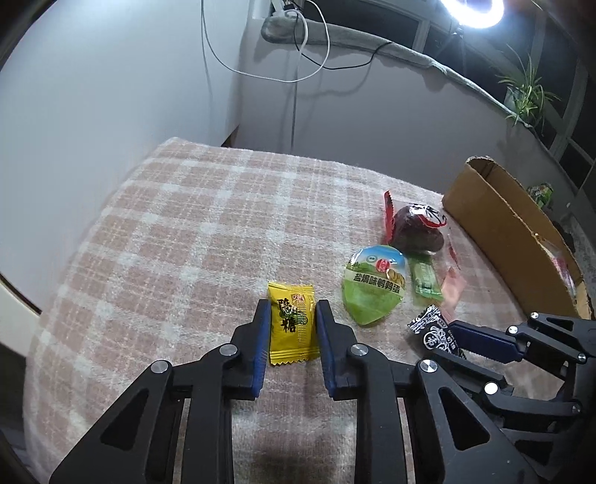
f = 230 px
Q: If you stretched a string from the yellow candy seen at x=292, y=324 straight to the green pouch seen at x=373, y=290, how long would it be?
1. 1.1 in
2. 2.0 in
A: 2
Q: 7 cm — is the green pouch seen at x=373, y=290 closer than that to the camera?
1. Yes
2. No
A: 2
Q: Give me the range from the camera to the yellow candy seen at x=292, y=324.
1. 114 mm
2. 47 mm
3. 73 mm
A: 1
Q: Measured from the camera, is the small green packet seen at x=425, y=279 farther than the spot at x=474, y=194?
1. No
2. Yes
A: 1
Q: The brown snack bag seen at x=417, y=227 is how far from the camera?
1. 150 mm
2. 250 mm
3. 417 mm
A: 1
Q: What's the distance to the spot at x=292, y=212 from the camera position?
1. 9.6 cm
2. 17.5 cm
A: 2
